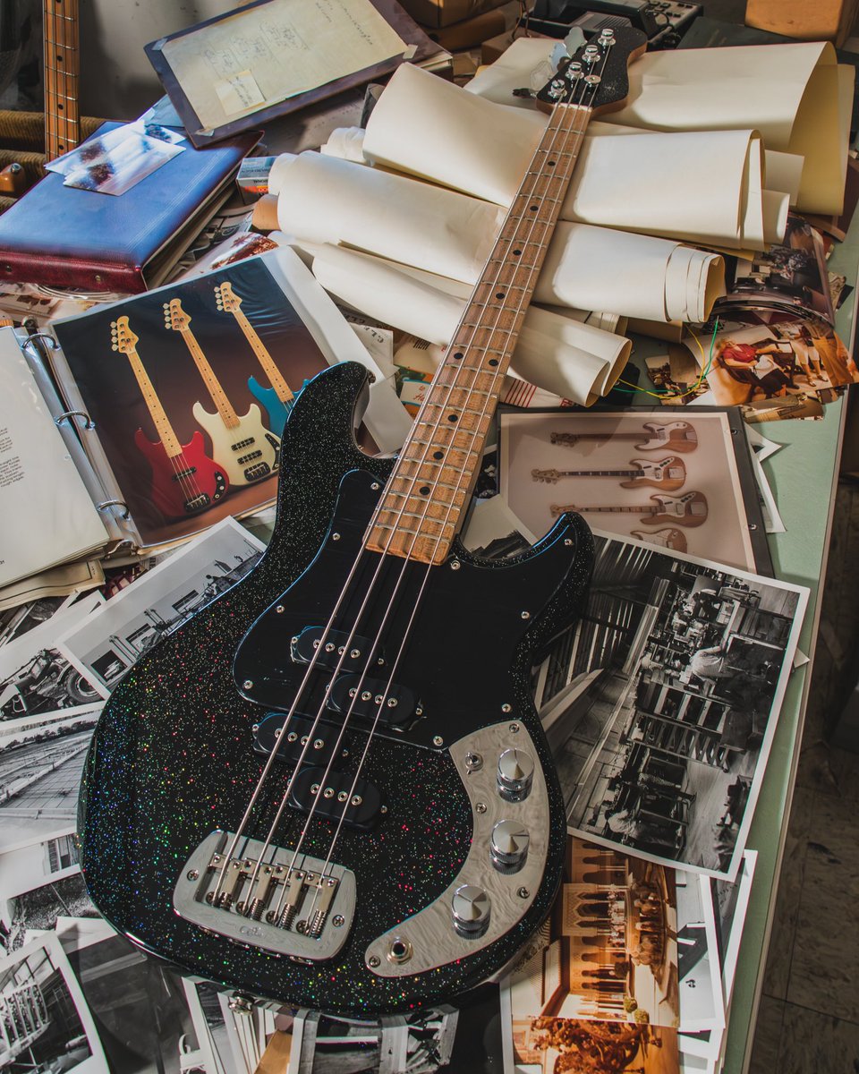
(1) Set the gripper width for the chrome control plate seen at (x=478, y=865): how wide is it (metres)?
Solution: Something like 0.056 m.
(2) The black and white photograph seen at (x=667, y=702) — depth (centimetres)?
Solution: 94.8 cm.
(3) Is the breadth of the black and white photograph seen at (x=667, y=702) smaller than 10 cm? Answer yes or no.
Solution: No.
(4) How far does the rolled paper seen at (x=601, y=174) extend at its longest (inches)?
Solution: I'd say 17.8 in.
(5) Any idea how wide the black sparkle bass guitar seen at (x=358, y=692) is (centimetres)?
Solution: I'd put it at 31.4 cm.
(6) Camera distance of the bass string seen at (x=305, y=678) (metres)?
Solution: Roughly 0.870 m.
